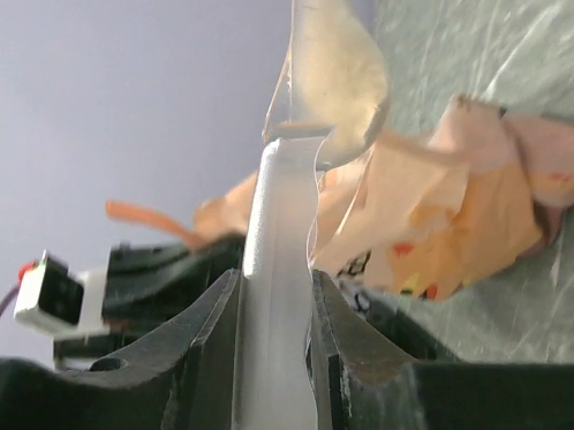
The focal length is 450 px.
Q: What is the depth value of the spot at pixel (410, 333)?
A: Its depth is about 54.0 centimeters.
Q: Next: the spot at pixel (422, 6) or the spot at pixel (131, 339), which is closer to the camera?
A: The spot at pixel (131, 339), I think.
Q: what is distance of the spot at pixel (138, 283) to the camera
A: Close to 36.2 centimeters.
Q: Which is nearer in depth, the spot at pixel (210, 303) or the spot at pixel (326, 280)?
A: Looks like the spot at pixel (210, 303).
Q: Distance of the spot at pixel (199, 317) from the lens?
A: Depth: 10.0 centimeters.
Q: I'd like to know the distance between the spot at pixel (199, 317) and the spot at pixel (326, 280).
A: Best guess: 4.4 centimeters.
